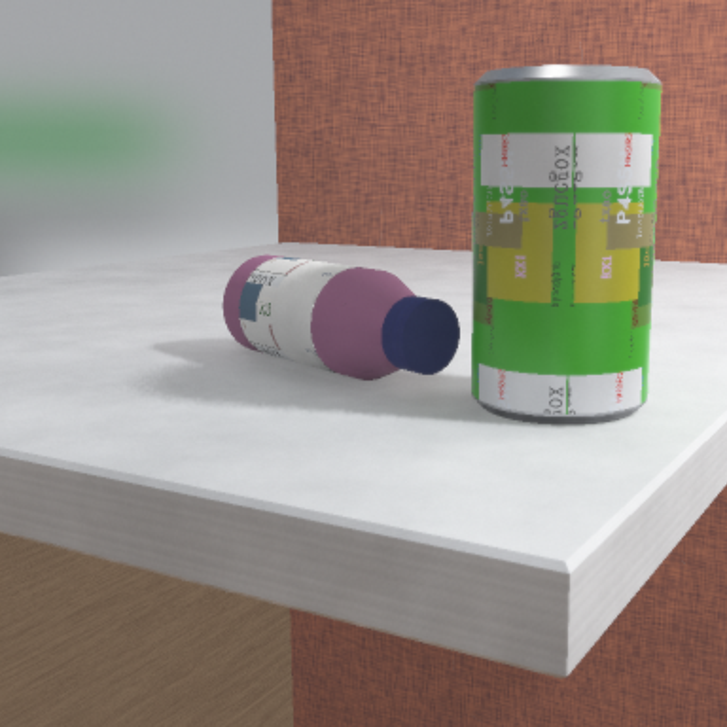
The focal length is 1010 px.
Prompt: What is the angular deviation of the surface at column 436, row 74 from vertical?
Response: 0°.

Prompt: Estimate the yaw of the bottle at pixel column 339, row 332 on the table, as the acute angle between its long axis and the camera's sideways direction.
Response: 53°.

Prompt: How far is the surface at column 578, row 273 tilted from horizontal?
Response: 90°.

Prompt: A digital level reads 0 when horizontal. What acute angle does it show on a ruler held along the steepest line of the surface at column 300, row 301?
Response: 66°.

